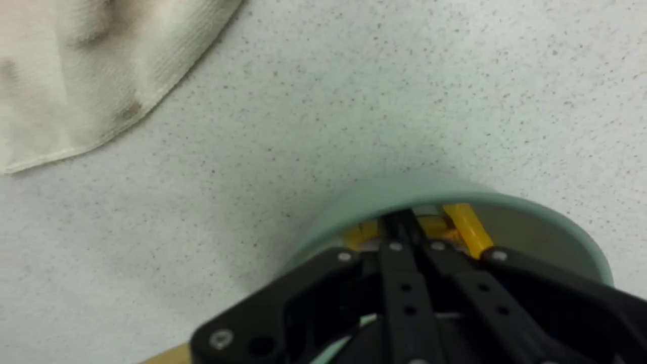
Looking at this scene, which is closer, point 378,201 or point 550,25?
point 378,201

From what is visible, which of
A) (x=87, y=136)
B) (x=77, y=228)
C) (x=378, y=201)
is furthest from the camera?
(x=77, y=228)

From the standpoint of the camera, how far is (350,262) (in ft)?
0.384

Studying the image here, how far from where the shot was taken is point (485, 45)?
19.1cm

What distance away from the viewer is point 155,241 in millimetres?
256

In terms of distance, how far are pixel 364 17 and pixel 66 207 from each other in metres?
0.218

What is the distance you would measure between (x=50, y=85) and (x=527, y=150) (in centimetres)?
27.1

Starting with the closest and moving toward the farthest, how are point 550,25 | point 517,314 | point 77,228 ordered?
1. point 517,314
2. point 550,25
3. point 77,228

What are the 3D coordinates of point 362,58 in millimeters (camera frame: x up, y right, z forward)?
(65, 19, 194)

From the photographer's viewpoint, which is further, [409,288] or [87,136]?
[87,136]

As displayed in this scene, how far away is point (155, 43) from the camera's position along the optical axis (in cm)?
18.6

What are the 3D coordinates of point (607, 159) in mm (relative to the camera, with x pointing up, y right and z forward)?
(14, 172, 226)

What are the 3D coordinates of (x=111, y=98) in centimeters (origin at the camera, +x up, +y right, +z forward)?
(4.5, -11.5, 20.1)

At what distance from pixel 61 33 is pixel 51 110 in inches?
1.78

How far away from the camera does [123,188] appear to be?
0.765 ft

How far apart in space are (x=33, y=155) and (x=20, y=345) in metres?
0.188

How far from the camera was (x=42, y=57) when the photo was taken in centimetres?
19.1

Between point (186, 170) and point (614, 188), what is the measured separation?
270 millimetres

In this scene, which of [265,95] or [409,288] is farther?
[265,95]

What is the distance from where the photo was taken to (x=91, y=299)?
28.1 cm

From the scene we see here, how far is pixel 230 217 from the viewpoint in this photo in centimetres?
24.7

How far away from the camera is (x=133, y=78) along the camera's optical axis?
0.196m

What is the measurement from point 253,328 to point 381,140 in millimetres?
151
